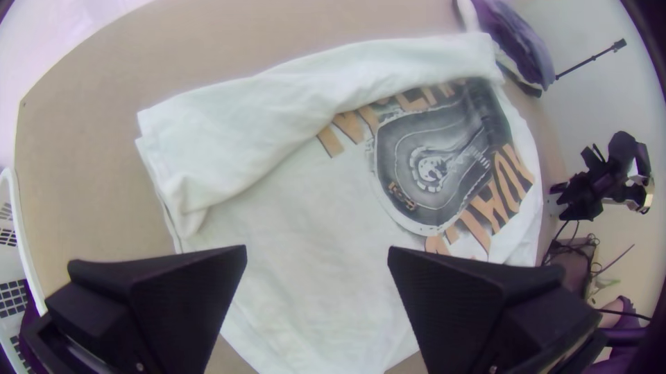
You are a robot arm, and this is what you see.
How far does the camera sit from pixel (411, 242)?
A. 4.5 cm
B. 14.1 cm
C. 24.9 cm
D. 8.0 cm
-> C
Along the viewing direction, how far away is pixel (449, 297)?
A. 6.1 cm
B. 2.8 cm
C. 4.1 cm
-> A
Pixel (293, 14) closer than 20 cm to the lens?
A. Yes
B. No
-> B
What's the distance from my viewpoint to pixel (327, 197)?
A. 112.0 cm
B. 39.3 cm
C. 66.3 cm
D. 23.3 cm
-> D
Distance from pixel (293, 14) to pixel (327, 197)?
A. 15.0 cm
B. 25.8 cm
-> B
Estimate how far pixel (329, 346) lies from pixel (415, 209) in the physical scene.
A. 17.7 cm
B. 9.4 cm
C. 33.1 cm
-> A
